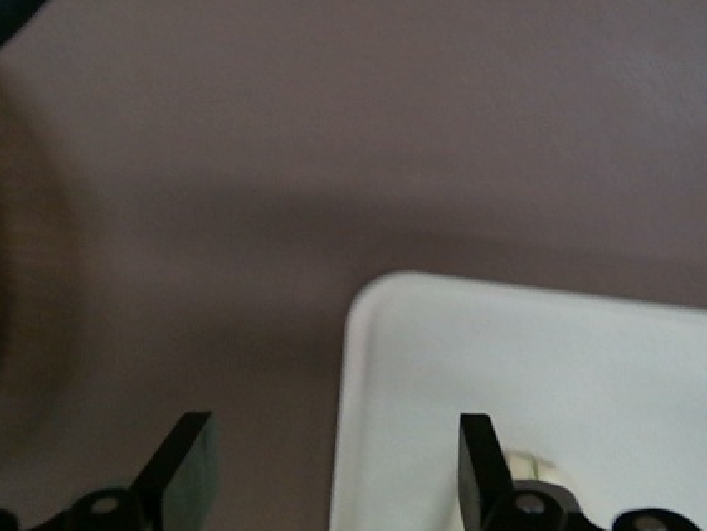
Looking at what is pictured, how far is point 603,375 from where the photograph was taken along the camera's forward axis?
31.9cm

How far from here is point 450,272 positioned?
1.077 feet

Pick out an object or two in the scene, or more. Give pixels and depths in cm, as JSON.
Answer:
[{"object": "tray", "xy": [649, 387], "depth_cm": 31.5}]

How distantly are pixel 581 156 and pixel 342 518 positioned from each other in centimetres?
23.4

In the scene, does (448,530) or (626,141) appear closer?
(626,141)

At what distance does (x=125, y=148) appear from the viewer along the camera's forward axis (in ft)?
1.166

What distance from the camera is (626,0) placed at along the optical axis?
28.4 cm

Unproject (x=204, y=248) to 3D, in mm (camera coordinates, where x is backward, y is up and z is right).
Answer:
(-357, 10, -81)

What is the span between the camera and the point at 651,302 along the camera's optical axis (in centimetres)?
30.8

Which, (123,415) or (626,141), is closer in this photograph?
(626,141)

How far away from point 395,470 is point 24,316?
235 mm

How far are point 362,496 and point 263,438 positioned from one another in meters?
0.064

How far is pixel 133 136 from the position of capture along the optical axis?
0.353 m

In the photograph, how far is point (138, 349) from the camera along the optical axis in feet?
1.245

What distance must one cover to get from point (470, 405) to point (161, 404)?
178mm

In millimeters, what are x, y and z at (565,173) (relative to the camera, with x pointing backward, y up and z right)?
(-305, 45, 103)

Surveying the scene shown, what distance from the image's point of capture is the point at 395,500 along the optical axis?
1.178 ft

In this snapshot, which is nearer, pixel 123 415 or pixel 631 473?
pixel 631 473
